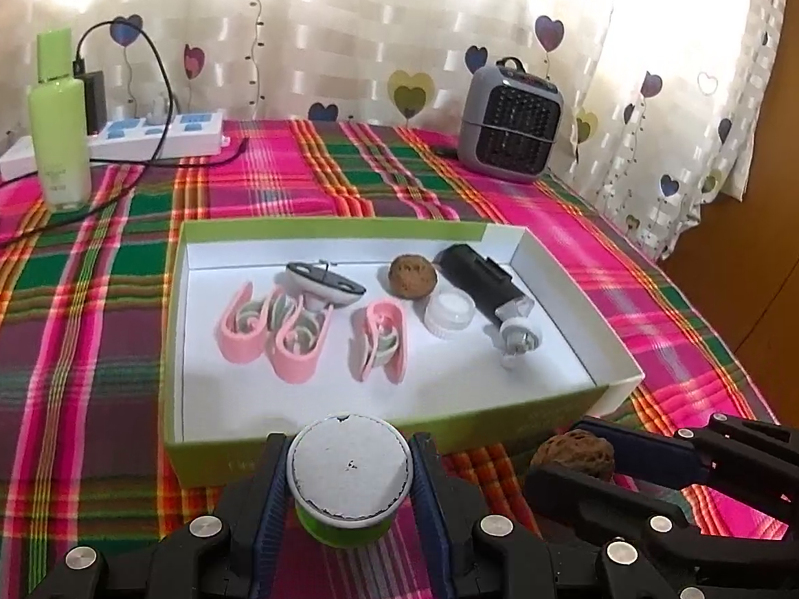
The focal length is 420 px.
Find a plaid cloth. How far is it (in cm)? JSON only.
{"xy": [6, 420], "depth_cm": 15.5}
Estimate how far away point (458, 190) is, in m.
0.404
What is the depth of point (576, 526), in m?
0.104
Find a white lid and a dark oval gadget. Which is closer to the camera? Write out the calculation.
White lid: at (347, 482), depth ≈ 10.3 cm
Dark oval gadget: at (325, 281), depth ≈ 22.6 cm
Comparison: 10.3 < 22.6
Closer: white lid
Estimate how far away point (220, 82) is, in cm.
45.0
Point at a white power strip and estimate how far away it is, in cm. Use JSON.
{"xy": [157, 135], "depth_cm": 34.9}
